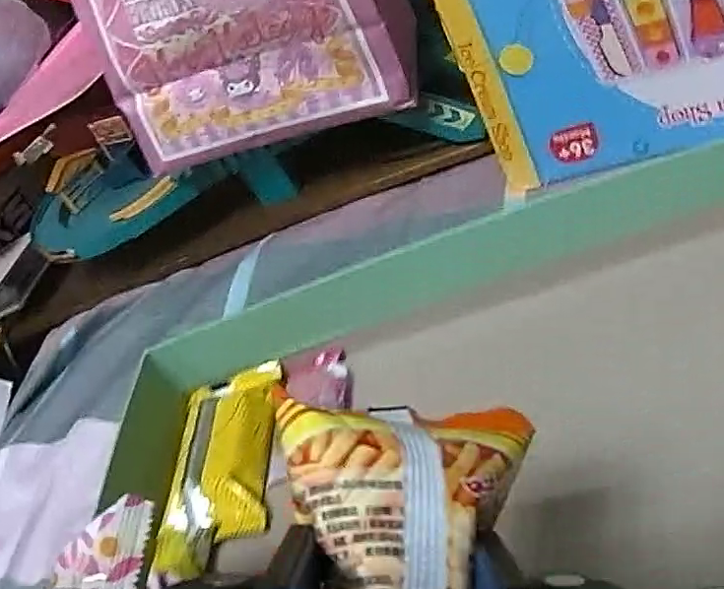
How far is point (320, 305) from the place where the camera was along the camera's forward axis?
412mm

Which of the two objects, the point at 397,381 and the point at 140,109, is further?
the point at 140,109

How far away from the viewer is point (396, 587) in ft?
0.402

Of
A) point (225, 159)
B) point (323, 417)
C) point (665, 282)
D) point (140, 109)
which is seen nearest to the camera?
point (323, 417)

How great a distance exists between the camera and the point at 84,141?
70.4 centimetres

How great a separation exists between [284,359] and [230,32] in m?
0.217

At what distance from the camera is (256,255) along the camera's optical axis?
0.572m

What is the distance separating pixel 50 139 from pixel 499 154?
0.511 meters

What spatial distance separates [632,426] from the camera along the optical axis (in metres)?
0.305

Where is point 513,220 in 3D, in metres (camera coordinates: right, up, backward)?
(0.078, 0.039, -0.371)

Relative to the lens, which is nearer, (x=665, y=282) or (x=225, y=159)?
(x=665, y=282)

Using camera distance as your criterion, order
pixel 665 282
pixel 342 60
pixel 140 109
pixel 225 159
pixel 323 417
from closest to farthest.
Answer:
pixel 323 417, pixel 665 282, pixel 342 60, pixel 140 109, pixel 225 159

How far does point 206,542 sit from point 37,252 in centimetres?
46.7

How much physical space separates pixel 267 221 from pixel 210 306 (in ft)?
0.296

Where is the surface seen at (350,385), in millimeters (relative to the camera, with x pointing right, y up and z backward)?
(-7, -51, -407)

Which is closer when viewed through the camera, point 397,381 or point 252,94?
point 397,381

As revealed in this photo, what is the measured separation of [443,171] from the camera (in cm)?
54.1

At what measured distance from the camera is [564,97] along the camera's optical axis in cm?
44.0

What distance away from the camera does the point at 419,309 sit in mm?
409

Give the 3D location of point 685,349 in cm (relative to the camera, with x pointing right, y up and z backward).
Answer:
(15.2, -2.4, -32.2)

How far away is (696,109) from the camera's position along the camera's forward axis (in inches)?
16.72

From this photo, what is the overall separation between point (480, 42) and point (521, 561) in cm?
30.3

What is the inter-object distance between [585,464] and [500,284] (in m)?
0.125
